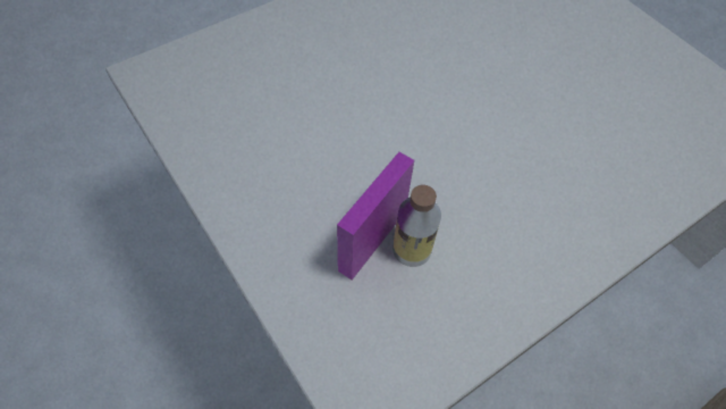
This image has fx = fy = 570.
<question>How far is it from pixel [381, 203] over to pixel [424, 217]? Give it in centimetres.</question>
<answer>5.4</answer>
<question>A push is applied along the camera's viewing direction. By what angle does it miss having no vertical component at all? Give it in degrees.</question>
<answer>58</answer>
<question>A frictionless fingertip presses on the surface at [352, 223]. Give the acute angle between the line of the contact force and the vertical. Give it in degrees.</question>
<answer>1</answer>
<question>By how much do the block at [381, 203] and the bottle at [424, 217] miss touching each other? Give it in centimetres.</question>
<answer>1.3</answer>
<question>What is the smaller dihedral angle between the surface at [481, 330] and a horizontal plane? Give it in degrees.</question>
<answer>0</answer>
